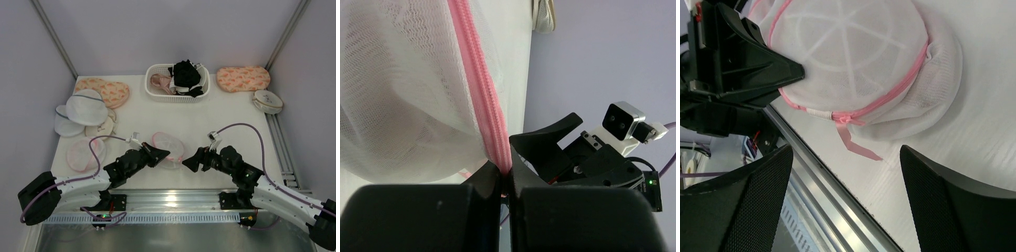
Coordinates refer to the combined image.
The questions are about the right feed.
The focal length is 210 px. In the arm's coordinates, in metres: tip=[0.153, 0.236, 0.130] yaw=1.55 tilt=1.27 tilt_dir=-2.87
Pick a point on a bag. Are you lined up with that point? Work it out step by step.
Bag: pixel (853, 58)
Where the gripper would land, going straight down: (914, 162)
Error right in the image ≈ 0.003 m
Error up in the image ≈ 0.079 m
Image right, in the arm's axes = (cos(yaw), sin(yaw)) = (cos(1.55), sin(1.55)) = (0.021, 1.000)
Image up, in the arm's axes = (-sin(yaw), cos(yaw)) = (-1.000, 0.021)
Move = error right * image right + error up * image up = 0.003 * (0.021, 1.000) + 0.079 * (-1.000, 0.021) = (-0.079, 0.005) m
Goal = tip + move = (0.153, 0.236) + (-0.079, 0.005) = (0.074, 0.241) m
Length of the move = sqrt((-0.079)^2 + 0.005^2) = 0.079 m
Lined up (within 0.02 m)? 0.079 >= 0.02, so no
